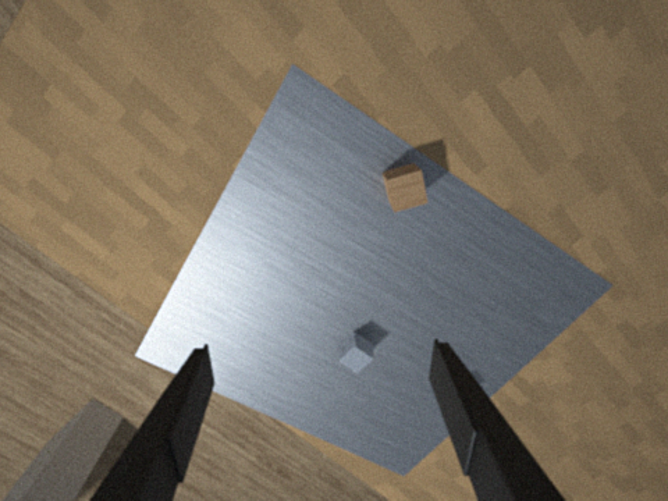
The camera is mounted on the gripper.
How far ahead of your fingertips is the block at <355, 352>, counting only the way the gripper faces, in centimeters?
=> 29.3 centimeters
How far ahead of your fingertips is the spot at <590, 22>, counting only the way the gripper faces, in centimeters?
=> 32.8 centimeters
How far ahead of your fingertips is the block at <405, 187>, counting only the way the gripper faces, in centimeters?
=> 29.2 centimeters
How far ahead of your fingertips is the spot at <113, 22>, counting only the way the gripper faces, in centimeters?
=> 33.8 centimeters
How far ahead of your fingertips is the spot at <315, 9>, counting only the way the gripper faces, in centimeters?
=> 33.4 centimeters
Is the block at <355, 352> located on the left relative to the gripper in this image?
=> nope
